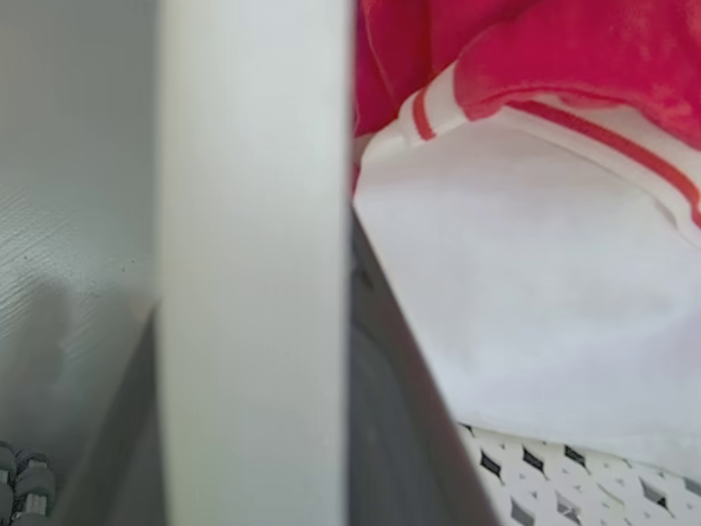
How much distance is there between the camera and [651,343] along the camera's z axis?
0.170m

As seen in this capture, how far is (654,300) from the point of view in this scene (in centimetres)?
16.5

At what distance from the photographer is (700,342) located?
17.0 centimetres

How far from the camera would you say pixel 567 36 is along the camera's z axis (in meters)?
0.134
